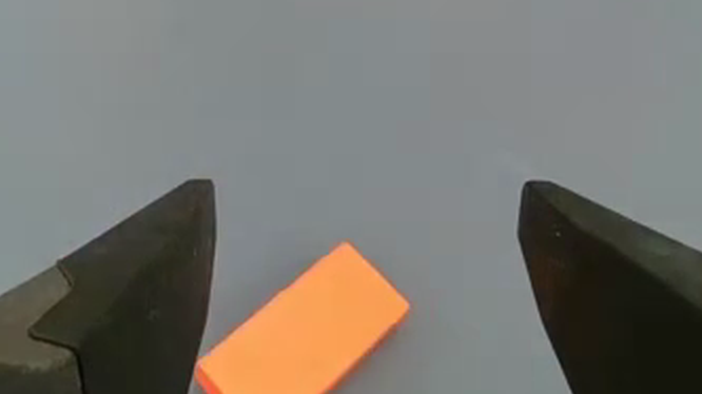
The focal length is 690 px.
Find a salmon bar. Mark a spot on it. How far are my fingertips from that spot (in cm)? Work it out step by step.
Where the fingertips would meet: pixel (364, 220), depth ≈ 11.0 cm
Salmon bar: pixel (300, 346), depth ≈ 19.5 cm
Forward = object depth − fingertip depth = 19.5 − 11.0 = 8.5 cm
Right of the fingertips ≈ -1.0 cm
Down from the fingertips ≈ 5.1 cm
Total distance = √(forward² + right² + down²) = √(8.5² + (-1.0)² + 5.1²) = 10.0 cm
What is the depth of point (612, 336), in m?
0.079
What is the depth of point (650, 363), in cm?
7.2
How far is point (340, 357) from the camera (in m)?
0.195
